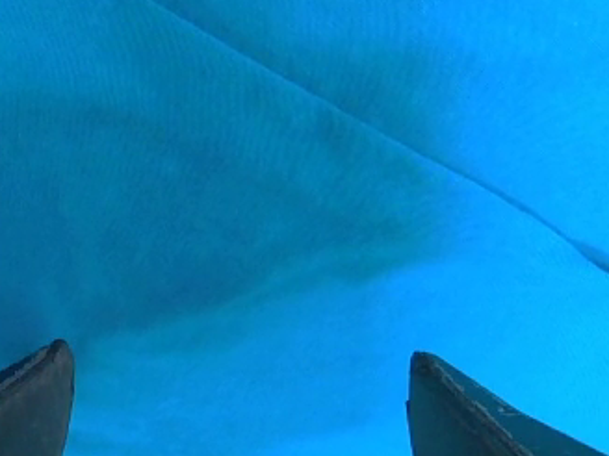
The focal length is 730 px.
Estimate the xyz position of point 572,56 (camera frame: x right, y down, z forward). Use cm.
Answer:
(6.2, -3.9, 17.3)

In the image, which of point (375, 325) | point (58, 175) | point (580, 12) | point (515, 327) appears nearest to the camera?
point (58, 175)

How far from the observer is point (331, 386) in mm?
192

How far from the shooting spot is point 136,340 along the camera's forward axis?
0.531 ft

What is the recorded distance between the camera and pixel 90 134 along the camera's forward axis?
13.7 cm

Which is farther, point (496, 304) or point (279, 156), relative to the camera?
point (496, 304)

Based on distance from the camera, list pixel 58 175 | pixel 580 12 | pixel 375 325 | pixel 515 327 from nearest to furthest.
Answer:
1. pixel 58 175
2. pixel 580 12
3. pixel 375 325
4. pixel 515 327

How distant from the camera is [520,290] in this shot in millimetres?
203

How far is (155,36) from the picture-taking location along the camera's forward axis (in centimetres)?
13.4

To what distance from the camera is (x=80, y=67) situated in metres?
0.131

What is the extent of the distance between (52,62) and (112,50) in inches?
0.42

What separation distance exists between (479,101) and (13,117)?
10.0cm

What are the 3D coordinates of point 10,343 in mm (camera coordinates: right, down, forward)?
(-62, 25, 150)

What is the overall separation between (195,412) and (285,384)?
0.079ft

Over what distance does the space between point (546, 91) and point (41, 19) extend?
11.3cm

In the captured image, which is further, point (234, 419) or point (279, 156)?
point (234, 419)

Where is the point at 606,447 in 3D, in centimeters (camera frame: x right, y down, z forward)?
(10.7, 7.8, 25.7)

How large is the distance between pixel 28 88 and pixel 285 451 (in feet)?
0.389

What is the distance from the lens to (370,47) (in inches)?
6.00

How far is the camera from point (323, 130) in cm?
15.7

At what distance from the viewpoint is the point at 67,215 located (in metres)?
0.142
